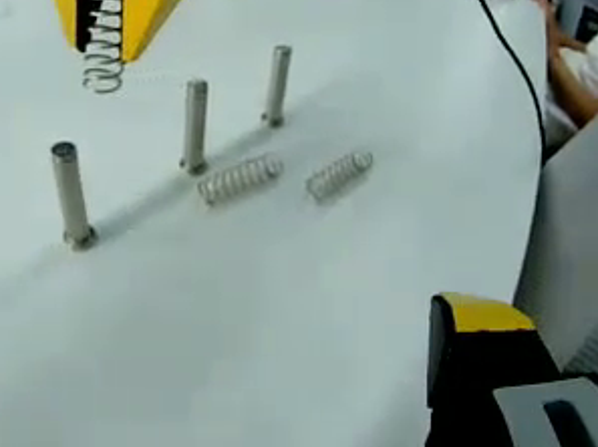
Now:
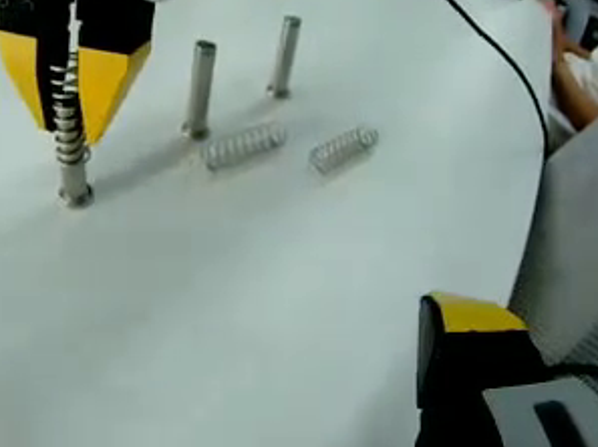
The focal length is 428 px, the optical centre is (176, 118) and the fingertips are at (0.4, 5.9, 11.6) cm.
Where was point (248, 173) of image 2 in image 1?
[246, 205]
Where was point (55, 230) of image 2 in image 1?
[59, 272]
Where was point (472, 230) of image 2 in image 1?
[471, 244]
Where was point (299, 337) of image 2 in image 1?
[301, 365]
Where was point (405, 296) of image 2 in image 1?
[406, 318]
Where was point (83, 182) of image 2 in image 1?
[85, 223]
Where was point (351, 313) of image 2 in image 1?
[352, 338]
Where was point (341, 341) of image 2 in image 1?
[343, 367]
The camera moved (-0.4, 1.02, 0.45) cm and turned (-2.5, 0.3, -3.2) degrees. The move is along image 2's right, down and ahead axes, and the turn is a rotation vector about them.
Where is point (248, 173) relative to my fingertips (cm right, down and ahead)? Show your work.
In image 1: (246, 205)
Lens distortion: too large to triangulate
Estimated depth ≈ 22.8 cm
Right of the camera = (x - centre x) * depth / focal length = (248 - 176) * 22.8 / 428 = 3.8 cm
Down from the camera = (y - centre y) * depth / focal length = (173 - 118) * 22.8 / 428 = 2.9 cm
Offset = (right, down, depth) - fingertips = (3.8, 2.9, 22.8) - (0.4, 5.9, 11.6) = (3.4, -3.0, 11.2) cm
Between the fingers? no
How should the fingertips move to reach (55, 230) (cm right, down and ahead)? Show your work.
In image 1: (59, 272)
Lens distortion: too large to triangulate
Estimated depth ≈ 18.5 cm
Right of the camera ≈ -5.5 cm
Down from the camera ≈ 5.1 cm
Offset = (right, down, depth) - fingertips = (-5.5, 5.1, 18.5) - (0.4, 5.9, 11.6) = (-5.9, -0.8, 6.9) cm
Between the fingers? no
